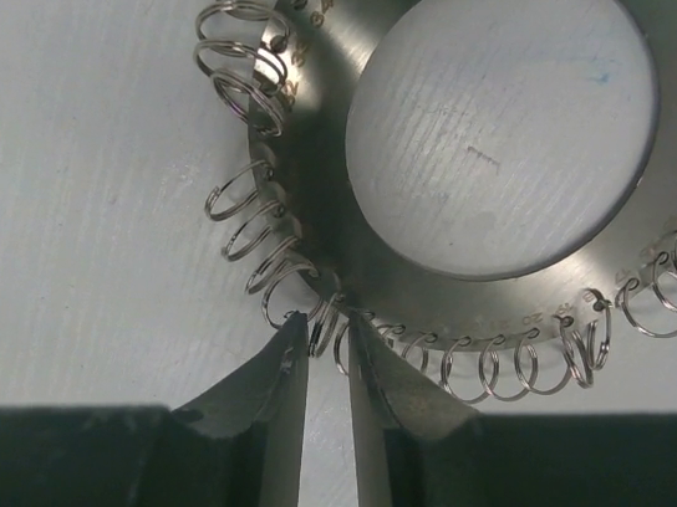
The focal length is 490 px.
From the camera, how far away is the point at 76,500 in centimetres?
2.9

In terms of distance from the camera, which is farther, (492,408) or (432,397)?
(492,408)

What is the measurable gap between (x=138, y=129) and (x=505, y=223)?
0.368ft

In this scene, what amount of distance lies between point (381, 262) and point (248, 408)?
84 mm

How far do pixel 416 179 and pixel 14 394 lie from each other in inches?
6.35

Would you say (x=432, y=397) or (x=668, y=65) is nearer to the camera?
(x=432, y=397)

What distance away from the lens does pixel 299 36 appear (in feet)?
0.418

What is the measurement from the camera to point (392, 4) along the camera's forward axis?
126 mm

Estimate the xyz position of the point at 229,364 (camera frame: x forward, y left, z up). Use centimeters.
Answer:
(16.9, 3.8, -3.9)

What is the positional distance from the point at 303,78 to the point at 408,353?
94 mm

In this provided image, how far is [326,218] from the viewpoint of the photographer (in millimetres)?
146

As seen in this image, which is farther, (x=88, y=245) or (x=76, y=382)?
(x=76, y=382)

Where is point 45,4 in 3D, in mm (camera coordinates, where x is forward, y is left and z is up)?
(124, 75, 64)

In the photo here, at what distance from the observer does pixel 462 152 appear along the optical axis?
14.2cm

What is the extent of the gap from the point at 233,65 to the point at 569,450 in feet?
0.413

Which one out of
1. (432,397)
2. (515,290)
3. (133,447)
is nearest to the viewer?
(133,447)

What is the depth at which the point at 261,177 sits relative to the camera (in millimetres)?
140

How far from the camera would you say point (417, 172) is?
0.471ft

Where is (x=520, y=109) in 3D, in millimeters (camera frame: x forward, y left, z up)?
(138, -51, 40)

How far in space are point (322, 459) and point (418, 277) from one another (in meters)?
0.085

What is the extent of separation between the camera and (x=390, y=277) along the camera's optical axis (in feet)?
0.506

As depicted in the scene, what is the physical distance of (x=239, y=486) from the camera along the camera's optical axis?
51 millimetres

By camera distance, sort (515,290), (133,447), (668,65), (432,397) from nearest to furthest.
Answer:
1. (133,447)
2. (432,397)
3. (668,65)
4. (515,290)
